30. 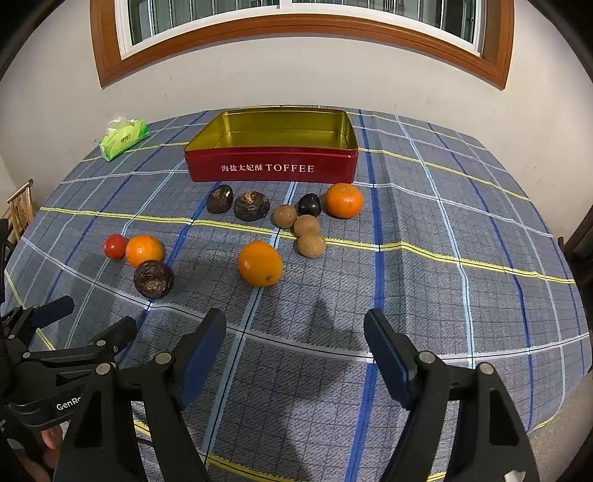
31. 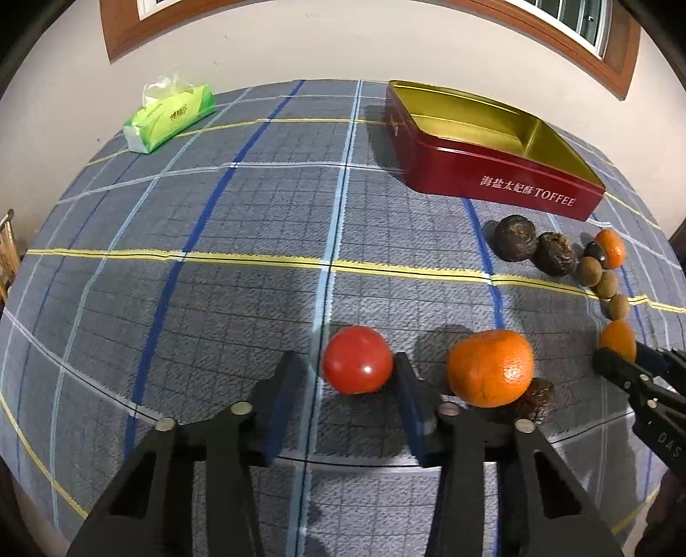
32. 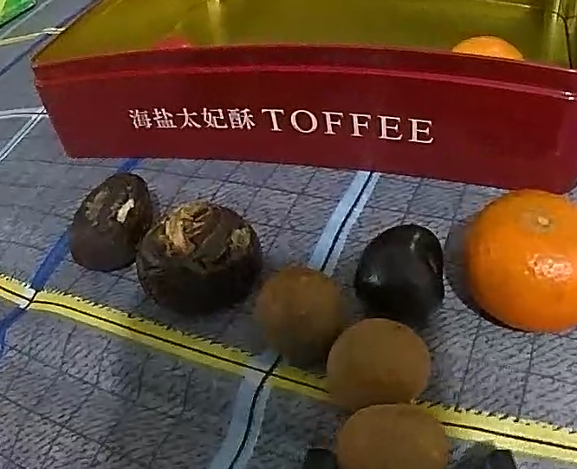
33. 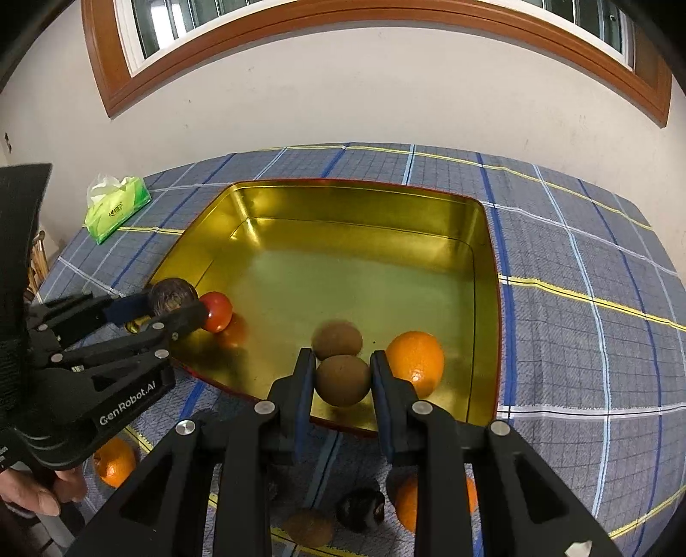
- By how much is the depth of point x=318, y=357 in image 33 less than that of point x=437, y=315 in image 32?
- 0.026 meters.
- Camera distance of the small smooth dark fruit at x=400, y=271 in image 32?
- 0.137 meters.
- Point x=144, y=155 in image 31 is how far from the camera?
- 0.259 meters.
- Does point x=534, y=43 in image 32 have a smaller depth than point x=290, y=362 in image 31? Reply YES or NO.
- NO.
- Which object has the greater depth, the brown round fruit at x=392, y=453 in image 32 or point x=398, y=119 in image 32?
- Point x=398, y=119 in image 32.
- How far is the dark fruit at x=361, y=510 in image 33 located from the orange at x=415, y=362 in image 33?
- 0.082 meters.
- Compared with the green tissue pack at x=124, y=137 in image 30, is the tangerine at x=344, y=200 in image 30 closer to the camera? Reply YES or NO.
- YES.
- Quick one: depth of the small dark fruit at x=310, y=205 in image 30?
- 0.233 meters.
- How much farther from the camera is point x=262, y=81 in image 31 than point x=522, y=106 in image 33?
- 0.066 meters.
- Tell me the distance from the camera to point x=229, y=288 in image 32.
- 0.155 meters.
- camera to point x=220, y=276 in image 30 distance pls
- 0.199 meters.
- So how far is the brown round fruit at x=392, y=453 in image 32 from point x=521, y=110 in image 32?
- 0.115 meters.
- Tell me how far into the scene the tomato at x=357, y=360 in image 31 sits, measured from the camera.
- 0.102 meters.
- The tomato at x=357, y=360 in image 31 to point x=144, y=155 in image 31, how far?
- 0.400 meters.
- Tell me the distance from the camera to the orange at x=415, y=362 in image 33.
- 0.127 meters.
